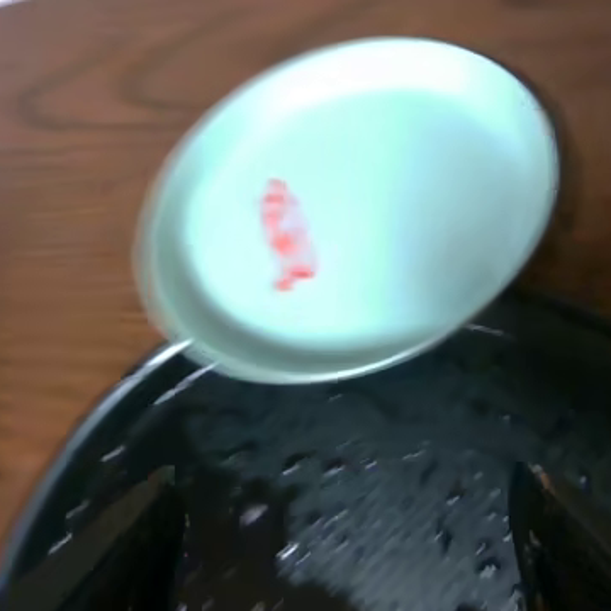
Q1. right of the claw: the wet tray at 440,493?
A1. yep

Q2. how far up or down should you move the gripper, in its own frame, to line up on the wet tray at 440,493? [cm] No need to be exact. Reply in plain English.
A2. In the gripper's own frame, the vertical correction needed to align with the wet tray at 440,493 is 9 cm down.

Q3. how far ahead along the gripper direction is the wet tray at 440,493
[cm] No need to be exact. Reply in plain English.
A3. The remaining forward travel before the fingers are even with the wet tray at 440,493 is 10 cm.

